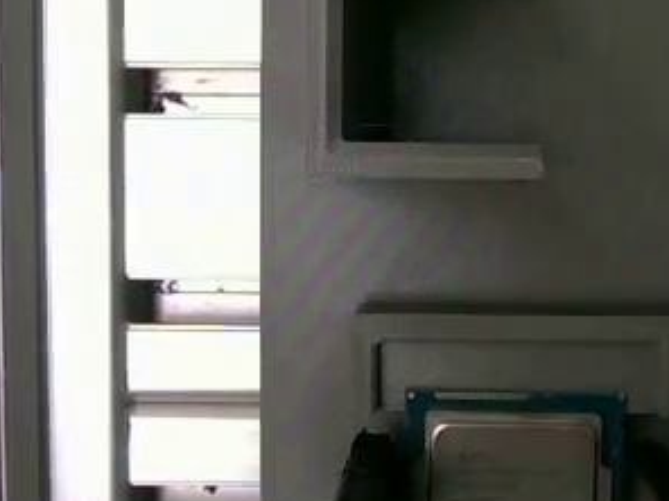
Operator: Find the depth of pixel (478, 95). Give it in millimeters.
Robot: 159 mm
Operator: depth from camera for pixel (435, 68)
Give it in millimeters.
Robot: 160 mm
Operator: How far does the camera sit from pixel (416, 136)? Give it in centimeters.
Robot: 16.2 cm
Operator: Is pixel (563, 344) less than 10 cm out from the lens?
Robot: no
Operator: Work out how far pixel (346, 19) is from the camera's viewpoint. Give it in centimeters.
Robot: 12.7 cm
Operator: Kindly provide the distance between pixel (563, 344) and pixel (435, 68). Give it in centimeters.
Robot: 5.4 cm
